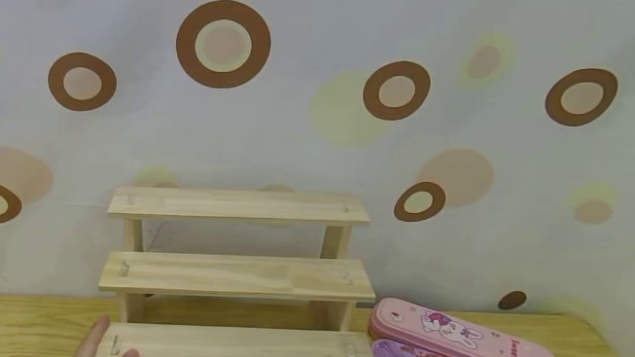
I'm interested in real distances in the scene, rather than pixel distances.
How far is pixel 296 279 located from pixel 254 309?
0.729 feet

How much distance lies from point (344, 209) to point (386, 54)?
0.196m

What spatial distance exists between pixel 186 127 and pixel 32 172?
0.206m

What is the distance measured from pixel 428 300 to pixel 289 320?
24.4 cm

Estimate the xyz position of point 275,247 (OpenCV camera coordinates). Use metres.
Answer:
(-0.056, 0.103, 0.653)

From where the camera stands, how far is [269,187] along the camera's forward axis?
2.070ft

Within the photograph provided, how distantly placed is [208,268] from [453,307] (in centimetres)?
45.6

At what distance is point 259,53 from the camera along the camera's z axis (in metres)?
0.526

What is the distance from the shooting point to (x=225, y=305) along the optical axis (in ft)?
2.332

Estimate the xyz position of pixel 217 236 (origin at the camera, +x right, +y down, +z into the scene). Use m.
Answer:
(-0.133, 0.087, 0.639)

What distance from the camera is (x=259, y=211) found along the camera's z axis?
55.8 centimetres

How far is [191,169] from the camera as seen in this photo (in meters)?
0.593

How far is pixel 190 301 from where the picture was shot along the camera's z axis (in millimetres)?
717

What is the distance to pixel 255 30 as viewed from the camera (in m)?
0.510

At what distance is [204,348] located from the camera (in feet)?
1.610

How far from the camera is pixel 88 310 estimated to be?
2.151 feet

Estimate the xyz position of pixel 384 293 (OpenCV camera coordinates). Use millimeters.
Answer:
(102, 202, 804)
